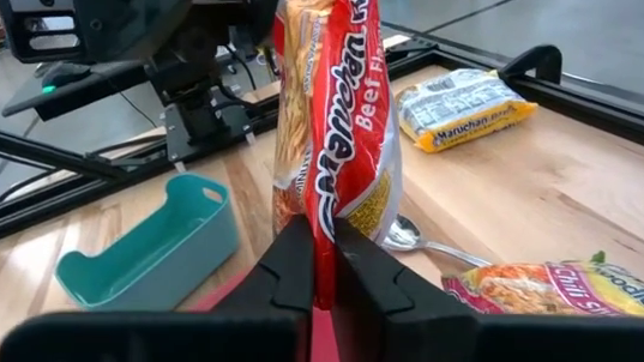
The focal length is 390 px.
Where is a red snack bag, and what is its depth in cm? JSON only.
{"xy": [338, 158], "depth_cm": 10.2}
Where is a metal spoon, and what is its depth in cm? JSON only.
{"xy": [405, 241], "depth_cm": 32.4}
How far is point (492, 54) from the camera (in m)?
2.56
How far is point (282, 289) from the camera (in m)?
0.07
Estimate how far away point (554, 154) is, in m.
0.37
